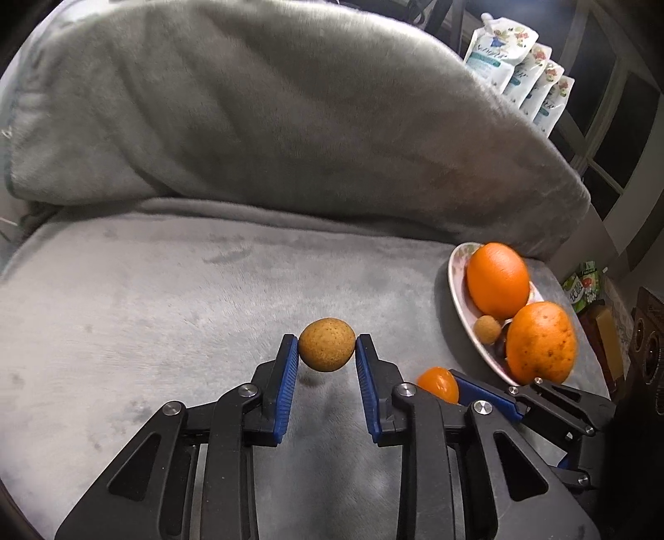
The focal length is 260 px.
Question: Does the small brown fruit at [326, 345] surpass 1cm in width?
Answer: Yes.

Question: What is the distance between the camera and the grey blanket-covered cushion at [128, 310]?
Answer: 12.8cm.

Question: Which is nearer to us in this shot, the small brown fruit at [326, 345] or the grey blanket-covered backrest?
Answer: The small brown fruit.

